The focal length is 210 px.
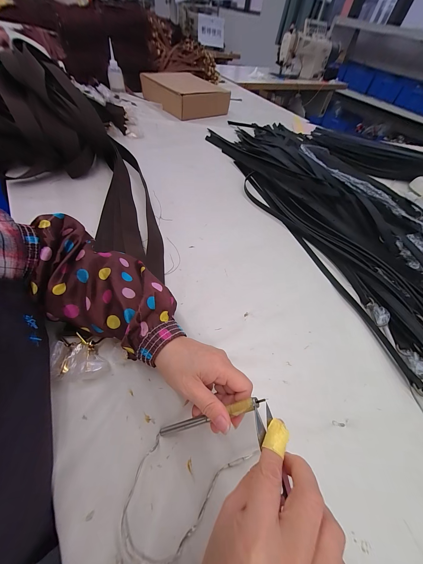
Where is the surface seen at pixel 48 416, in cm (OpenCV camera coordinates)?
(-18.3, 15.0, 23.5)

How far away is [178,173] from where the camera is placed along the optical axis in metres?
0.62

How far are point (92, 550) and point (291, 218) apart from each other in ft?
2.01

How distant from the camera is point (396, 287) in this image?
1.282 ft

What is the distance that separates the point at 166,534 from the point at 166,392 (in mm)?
125

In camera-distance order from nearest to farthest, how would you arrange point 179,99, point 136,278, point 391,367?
point 136,278, point 391,367, point 179,99

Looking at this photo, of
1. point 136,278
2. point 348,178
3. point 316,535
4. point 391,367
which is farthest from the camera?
point 348,178

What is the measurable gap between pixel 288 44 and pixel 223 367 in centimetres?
197.4

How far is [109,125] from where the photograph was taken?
26.90 inches

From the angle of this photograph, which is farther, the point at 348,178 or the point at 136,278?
the point at 348,178

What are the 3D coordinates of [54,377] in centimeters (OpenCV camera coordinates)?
(-19.4, 11.7, 25.9)

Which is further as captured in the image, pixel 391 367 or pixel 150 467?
pixel 391 367

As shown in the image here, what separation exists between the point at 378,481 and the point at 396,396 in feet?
0.38

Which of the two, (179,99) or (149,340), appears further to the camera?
(179,99)

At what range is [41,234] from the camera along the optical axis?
268 mm

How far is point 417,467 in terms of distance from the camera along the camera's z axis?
0.868 feet

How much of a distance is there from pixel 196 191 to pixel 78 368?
1.543 feet

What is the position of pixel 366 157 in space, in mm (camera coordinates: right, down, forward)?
(561, -452, 763)

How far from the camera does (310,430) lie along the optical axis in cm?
27.6

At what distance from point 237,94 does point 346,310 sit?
1.51 meters

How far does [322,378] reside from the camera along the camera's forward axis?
317 millimetres

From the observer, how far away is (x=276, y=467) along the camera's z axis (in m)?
0.16

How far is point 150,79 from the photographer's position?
914 millimetres
